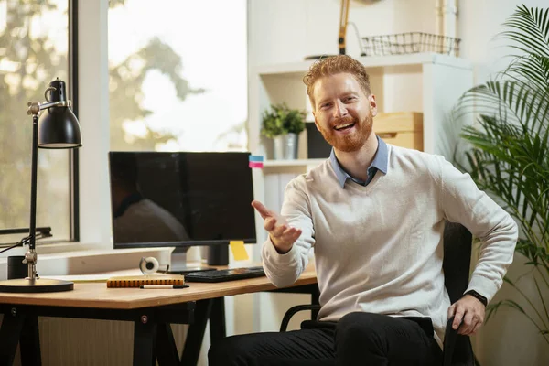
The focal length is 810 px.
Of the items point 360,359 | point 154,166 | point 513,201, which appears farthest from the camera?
point 513,201

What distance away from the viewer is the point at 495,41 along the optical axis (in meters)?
3.89

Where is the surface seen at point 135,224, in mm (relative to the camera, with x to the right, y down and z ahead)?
(-505, 152, 2953)

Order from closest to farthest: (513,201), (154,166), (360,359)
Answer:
(360,359) < (154,166) < (513,201)

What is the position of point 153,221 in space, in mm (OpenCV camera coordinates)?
(-446, 143, 2982)

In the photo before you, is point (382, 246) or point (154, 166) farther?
point (154, 166)

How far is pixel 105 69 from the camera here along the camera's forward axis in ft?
11.6

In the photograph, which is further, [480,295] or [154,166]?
[154,166]

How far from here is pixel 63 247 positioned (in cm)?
334

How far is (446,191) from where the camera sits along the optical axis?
2430 millimetres

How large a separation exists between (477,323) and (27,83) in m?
2.05

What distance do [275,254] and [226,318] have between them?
6.18 feet

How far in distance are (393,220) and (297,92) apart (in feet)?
6.42

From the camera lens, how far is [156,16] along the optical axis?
393 centimetres

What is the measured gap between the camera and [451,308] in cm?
228

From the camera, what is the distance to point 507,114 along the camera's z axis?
151 inches

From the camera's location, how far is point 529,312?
3.83 m

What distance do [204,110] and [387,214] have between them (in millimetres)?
1949

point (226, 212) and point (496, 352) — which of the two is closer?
point (226, 212)

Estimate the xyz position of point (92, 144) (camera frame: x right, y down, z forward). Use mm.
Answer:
(-785, -168, 3504)

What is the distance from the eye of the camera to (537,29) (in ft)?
11.5

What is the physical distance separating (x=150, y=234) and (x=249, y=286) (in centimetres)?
56

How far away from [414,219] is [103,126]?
1613 mm
